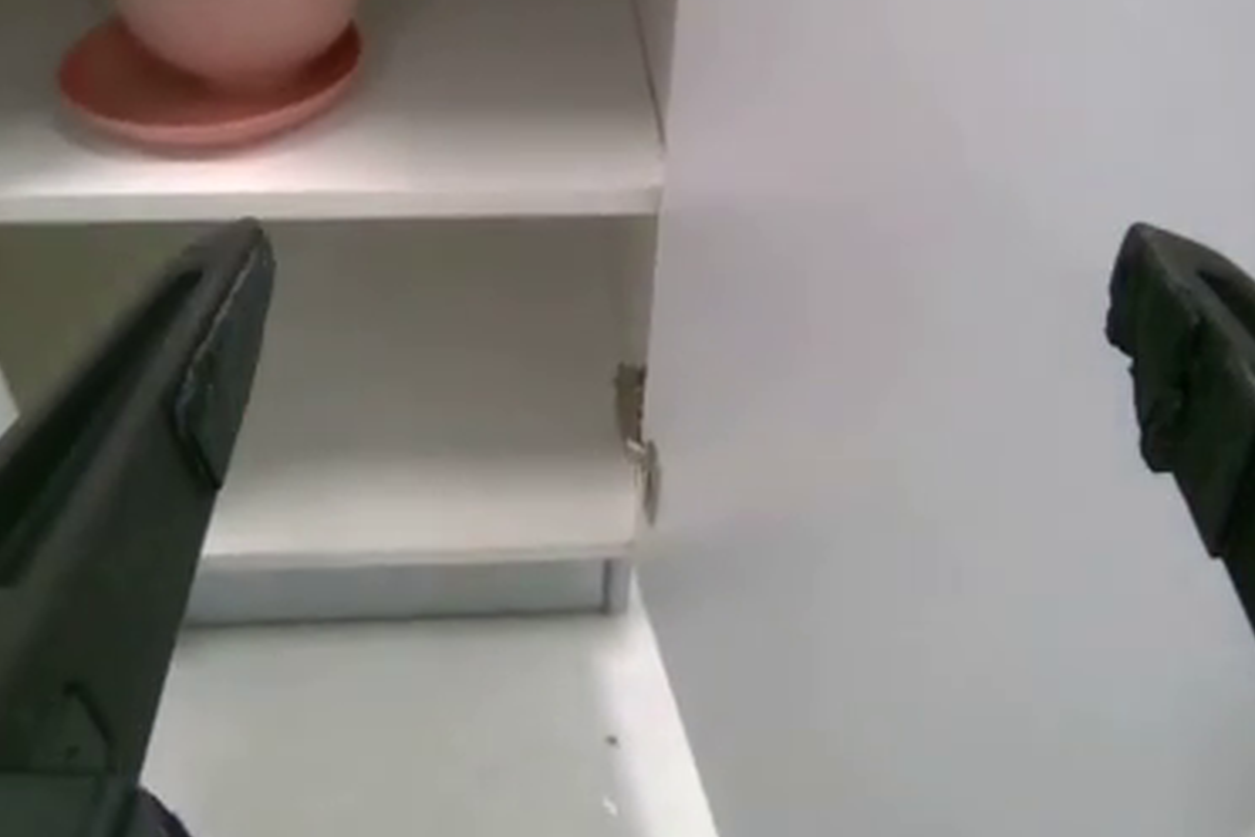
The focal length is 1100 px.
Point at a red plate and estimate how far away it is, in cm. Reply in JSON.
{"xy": [200, 99], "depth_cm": 57.6}
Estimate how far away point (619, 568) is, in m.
0.82
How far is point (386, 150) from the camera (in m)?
0.56
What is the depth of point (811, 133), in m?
0.38
